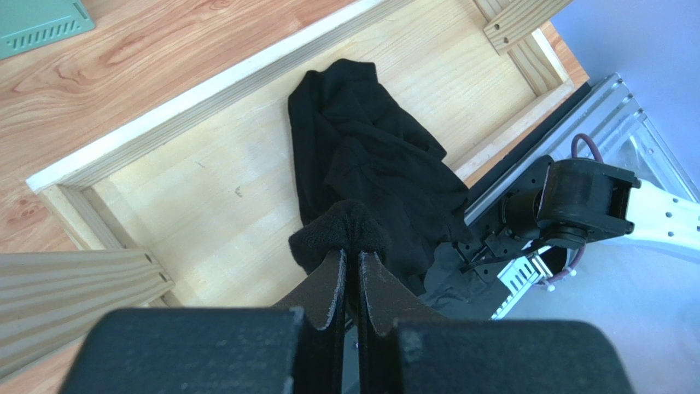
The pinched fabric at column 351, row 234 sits thirteen centimetres from the camera.
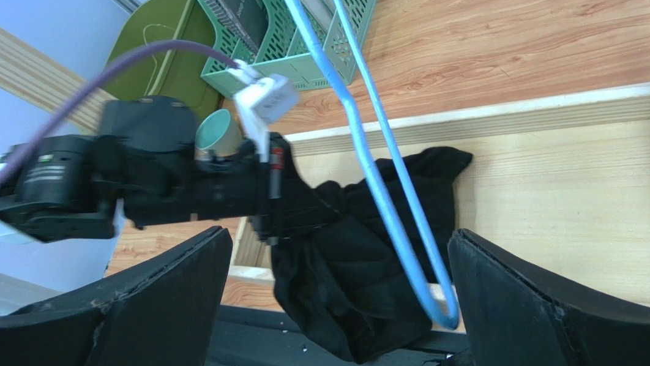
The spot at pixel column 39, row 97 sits thirty-eight centimetres from the camera.
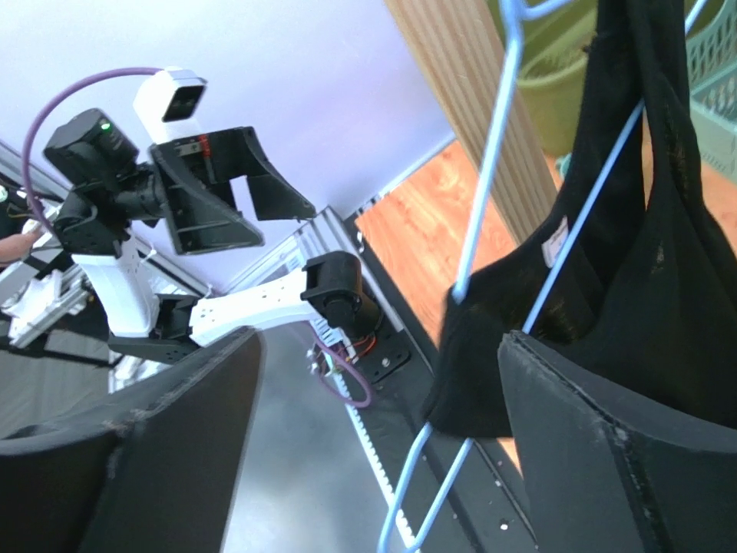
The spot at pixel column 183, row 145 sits forty-seven centimetres from the camera.
